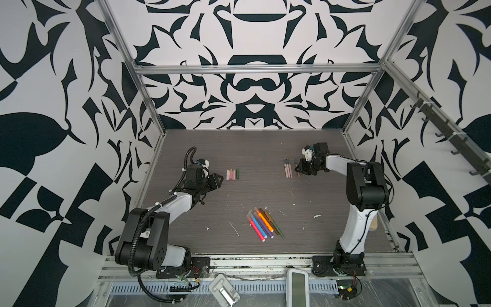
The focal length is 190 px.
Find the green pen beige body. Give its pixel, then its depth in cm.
(285, 166), 104.6 cm
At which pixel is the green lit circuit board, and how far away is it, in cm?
(347, 290), 71.1 cm
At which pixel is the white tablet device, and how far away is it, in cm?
(298, 280), 68.8 cm
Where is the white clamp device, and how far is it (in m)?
(220, 284), 0.700 m
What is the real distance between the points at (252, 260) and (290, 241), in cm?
17.8
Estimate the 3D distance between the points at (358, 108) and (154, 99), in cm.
116.2
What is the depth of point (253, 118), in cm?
121.9
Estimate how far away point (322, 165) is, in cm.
80.3
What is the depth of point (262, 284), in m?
0.717
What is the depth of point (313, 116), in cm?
120.0
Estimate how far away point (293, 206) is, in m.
0.920
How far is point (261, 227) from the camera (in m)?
0.847
